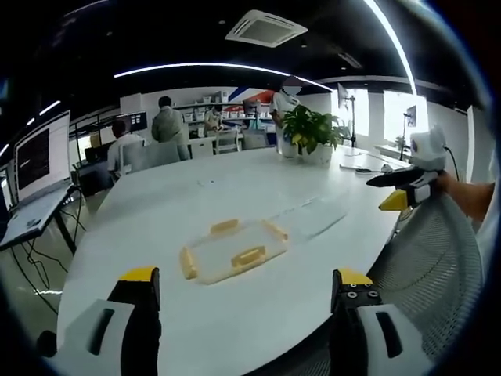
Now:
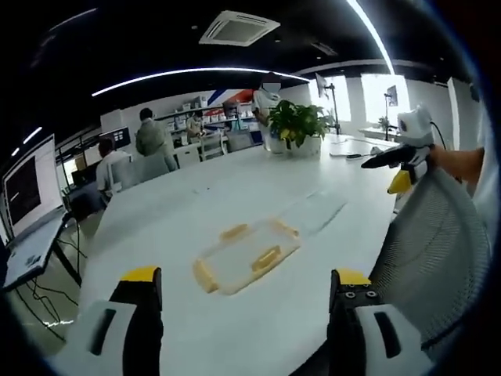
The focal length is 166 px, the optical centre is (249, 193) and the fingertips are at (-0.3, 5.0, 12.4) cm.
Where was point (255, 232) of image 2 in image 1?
[244, 229]
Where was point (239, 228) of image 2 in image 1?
[229, 223]
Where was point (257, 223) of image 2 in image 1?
[247, 221]
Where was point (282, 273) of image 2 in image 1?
[265, 273]
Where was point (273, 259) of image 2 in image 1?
[256, 258]
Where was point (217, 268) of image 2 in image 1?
[200, 258]
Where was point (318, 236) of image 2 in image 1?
[310, 243]
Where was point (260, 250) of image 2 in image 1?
[244, 247]
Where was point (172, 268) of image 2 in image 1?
[160, 251]
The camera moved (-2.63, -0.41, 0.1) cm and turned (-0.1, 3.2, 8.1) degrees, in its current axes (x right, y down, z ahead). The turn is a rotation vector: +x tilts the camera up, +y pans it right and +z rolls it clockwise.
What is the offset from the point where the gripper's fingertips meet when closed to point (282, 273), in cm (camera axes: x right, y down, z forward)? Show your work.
In image 1: (265, 273)
Lens distortion: too large to triangulate
Estimated depth ≈ 23.7 cm
Right of the camera ≈ 5.4 cm
Down from the camera ≈ 12.6 cm
Offset = (right, down, depth) − fingertips = (5.4, 12.6, 23.7) − (-0.3, 5.0, 12.4) = (5.7, 7.6, 11.3) cm
Is that point where the fingertips would close? no
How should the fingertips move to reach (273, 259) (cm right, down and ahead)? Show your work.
In image 1: (256, 258)
Lens distortion: small
Without the rotation = (256, 258) rotated by (0.1, -3.2, -8.1) degrees = (256, 257)
Shift in x = 256 − 273 = -17 px
Pixels from centre = 256 − 249 = 7 px
Depth = (focal length × move right − pixels from centre × move ahead) ÷ shift = (166 × (-2.63) − 7 × 0.1) ÷ (-17) = (-436.58 − 0.7) ÷ (-17) = -437.28 ÷ (-17) = 25.7 cm
Right of the camera ≈ 4.1 cm
Down from the camera ≈ 10.9 cm
Offset = (right, down, depth) − fingertips = (4.1, 10.9, 25.7) − (-0.3, 5.0, 12.4) = (4.4, 5.9, 13.3) cm
Is that point where the fingertips would close? no
